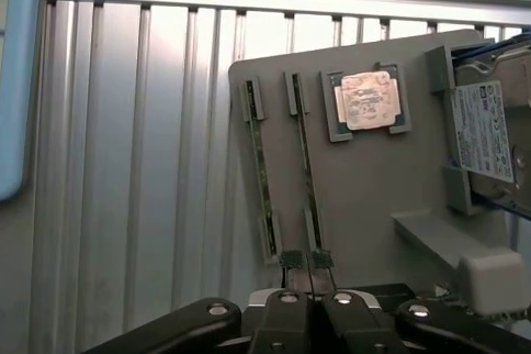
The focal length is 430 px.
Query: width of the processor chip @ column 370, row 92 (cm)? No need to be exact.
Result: 4
